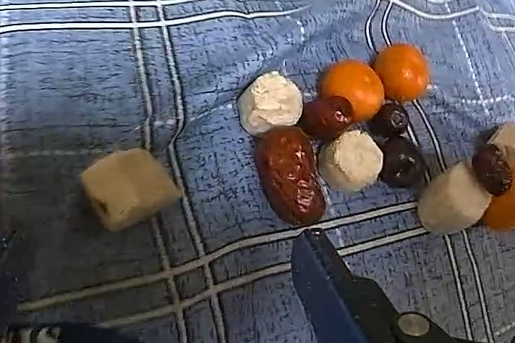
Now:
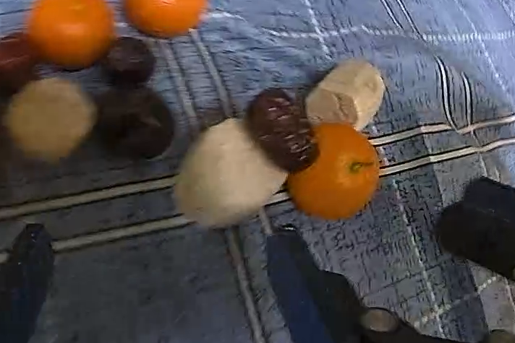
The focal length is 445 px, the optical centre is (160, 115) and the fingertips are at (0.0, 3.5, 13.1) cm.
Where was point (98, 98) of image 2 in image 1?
[382, 146]
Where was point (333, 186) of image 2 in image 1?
[510, 207]
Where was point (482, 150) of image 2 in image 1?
out of view
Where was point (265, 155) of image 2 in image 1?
[482, 186]
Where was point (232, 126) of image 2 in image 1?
[463, 167]
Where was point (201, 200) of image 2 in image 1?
[443, 216]
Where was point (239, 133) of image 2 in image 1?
[466, 172]
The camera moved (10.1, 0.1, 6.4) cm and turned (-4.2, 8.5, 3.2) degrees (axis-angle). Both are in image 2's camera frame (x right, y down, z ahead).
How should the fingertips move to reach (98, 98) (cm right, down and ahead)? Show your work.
In image 1: (382, 146)
Lens distortion: too large to triangulate
Depth ≈ 15.4 cm
Right of the camera = (x - centre x) · depth / focal length = (98 - 160) · 15.4 / 445 = -2.1 cm
Down from the camera = (y - centre y) · depth / focal length = (98 - 115) · 15.4 / 445 = -0.6 cm
From the fingertips = (right, down, depth) - fingertips = (-2.1, -0.6, 15.4) - (0.0, 3.5, 13.1) = (-2.1, -4.1, 2.3) cm
Is that point where the fingertips would close? no
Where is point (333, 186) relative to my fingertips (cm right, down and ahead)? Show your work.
In image 1: (510, 207)
Lens distortion: too large to triangulate
Depth ≈ 14.6 cm
Right of the camera ≈ 6.0 cm
Down from the camera ≈ 2.5 cm
From the fingertips = (right, down, depth) - fingertips = (6.0, 2.5, 14.6) - (0.0, 3.5, 13.1) = (6.0, -1.0, 1.5) cm
Is that point where the fingertips would close? no
